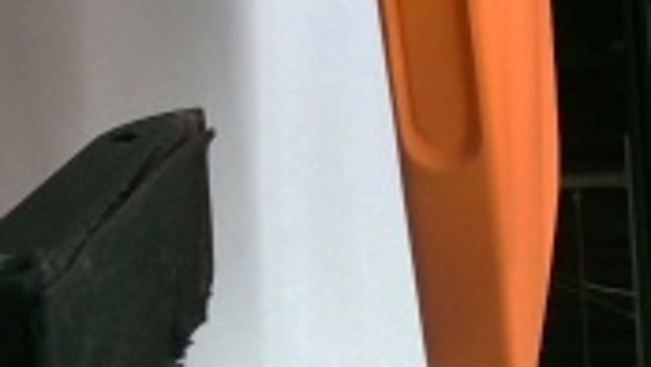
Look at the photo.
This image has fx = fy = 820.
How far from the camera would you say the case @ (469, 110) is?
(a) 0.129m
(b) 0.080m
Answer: b
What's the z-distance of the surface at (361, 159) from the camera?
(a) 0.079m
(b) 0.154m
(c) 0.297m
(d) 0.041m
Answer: c
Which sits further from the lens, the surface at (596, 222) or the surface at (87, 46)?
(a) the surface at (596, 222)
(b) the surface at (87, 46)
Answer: a
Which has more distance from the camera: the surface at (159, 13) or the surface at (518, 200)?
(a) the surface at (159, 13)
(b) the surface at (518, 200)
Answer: a
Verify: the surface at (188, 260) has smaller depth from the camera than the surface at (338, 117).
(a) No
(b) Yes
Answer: b
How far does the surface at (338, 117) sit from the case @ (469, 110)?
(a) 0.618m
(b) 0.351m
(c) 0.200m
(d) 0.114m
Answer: c
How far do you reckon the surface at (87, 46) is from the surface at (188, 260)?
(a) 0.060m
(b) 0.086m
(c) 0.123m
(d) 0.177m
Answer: b
